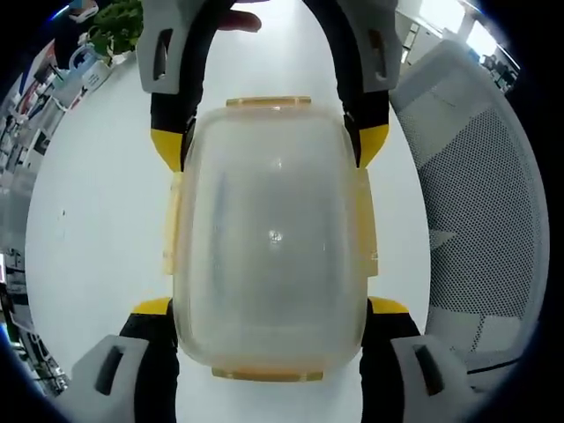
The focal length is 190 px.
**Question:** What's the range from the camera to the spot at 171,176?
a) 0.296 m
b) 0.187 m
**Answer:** b) 0.187 m

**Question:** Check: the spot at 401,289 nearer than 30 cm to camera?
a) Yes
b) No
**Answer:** a) Yes

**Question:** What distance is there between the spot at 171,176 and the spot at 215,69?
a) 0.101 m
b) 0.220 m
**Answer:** b) 0.220 m

